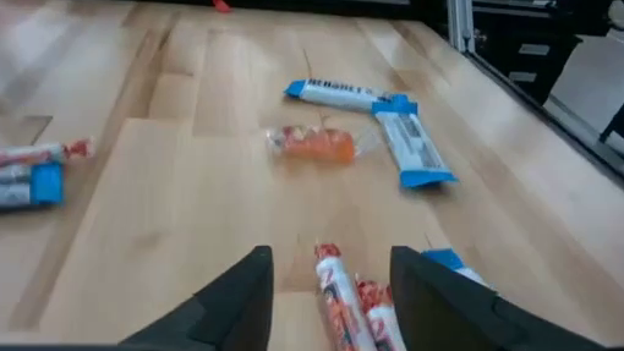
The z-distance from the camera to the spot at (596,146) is 0.30m.
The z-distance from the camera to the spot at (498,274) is 0.19m.
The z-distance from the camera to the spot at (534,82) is 0.60m.
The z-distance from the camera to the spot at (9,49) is 0.32m.
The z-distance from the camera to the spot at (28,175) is 0.18m.
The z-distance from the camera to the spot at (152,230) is 0.18m.
